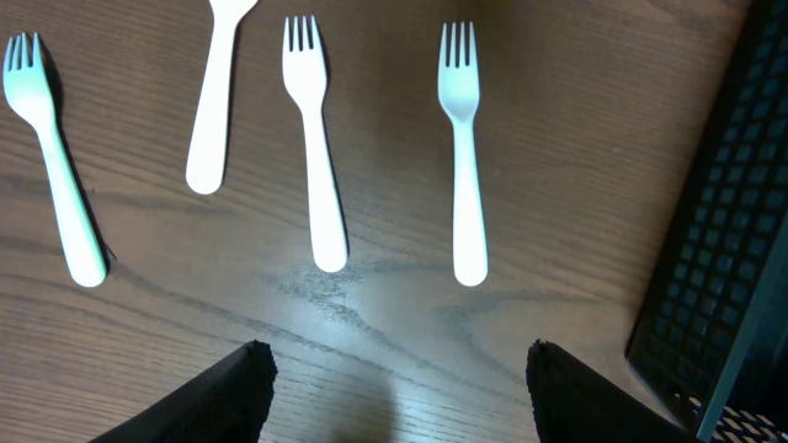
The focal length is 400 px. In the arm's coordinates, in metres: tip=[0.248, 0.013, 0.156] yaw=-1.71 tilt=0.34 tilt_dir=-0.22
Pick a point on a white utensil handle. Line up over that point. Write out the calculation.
White utensil handle: at (469, 219)
Spot straight below the gripper: (389, 244)
Error right in the image ≈ 0.052 m
Error up in the image ≈ 0.017 m
Image right, in the arm's axes = (cos(yaw), sin(yaw)) = (cos(-1.71), sin(-1.71)) = (-0.139, -0.990)
Image up, in the arm's axes = (-sin(yaw), cos(yaw)) = (0.990, -0.139)
Move = error right · image right + error up · image up = 0.052 · (-0.139, -0.990) + 0.017 · (0.990, -0.139) = (0.010, -0.054) m
New position = tip + move = (0.248, 0.013) + (0.010, -0.054) = (0.258, -0.041) m
Length of the move = √(0.010² + (-0.054)²) = 0.055 m
Already lined up (within 0.02 m)? 0.055 ≥ 0.02, so no
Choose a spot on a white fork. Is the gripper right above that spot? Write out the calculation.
White fork: at (26, 86)
Spot straight below the gripper: (389, 244)
Error right in the image ≈ -0.216 m
Error up in the image ≈ 0.096 m
Image right, in the arm's axes = (cos(yaw), sin(yaw)) = (cos(-1.71), sin(-1.71)) = (-0.139, -0.990)
Image up, in the arm's axes = (-sin(yaw), cos(yaw)) = (0.990, -0.139)
Move = error right · image right + error up · image up = -0.216 · (-0.139, -0.990) + 0.096 · (0.990, -0.139) = (0.125, 0.200) m
New position = tip + move = (0.248, 0.013) + (0.125, 0.200) = (0.373, 0.213) m
Length of the move = √(0.125² + 0.200²) = 0.236 m
Lined up (within 0.02 m)? 0.236 ≥ 0.02, so no
